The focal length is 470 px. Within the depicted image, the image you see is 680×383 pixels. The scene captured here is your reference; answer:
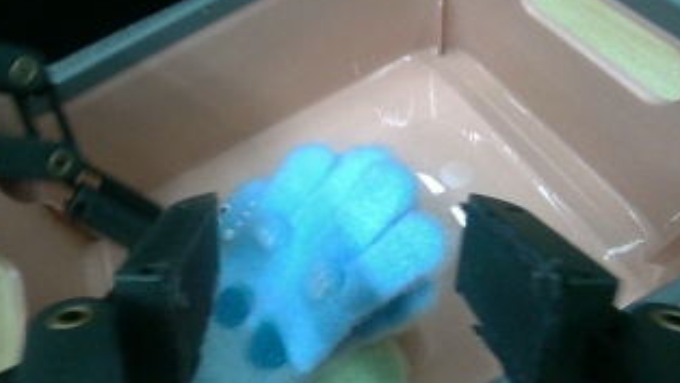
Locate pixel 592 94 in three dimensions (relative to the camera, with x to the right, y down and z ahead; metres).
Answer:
(0.105, -0.041, 0.209)

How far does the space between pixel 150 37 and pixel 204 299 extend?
161mm

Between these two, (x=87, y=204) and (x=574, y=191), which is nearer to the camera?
(x=87, y=204)

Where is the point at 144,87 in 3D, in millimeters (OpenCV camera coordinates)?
(-94, -50, 220)

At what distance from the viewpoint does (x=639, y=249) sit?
0.208 metres

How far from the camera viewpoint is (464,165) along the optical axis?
0.243 m

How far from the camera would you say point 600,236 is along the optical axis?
21.4cm

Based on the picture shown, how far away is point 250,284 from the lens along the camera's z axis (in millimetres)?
152

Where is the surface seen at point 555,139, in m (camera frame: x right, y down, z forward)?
(0.104, -0.025, 0.241)

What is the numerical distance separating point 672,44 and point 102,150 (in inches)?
9.47

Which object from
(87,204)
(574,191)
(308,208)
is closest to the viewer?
(87,204)

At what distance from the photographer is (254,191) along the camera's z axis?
0.181m

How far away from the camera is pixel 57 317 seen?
0.066m

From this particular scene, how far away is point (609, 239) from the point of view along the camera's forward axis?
21.2cm

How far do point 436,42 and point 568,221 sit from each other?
0.125m

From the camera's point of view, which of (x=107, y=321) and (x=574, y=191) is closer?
(x=107, y=321)

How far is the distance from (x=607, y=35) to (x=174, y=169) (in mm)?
236

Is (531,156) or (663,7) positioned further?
(531,156)

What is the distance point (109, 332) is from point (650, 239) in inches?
8.58

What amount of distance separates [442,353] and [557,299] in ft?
0.447

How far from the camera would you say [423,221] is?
0.466 ft

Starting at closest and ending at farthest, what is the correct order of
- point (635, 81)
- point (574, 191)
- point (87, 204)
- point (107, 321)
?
1. point (107, 321)
2. point (87, 204)
3. point (635, 81)
4. point (574, 191)

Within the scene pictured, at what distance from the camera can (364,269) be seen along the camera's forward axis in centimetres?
14.0
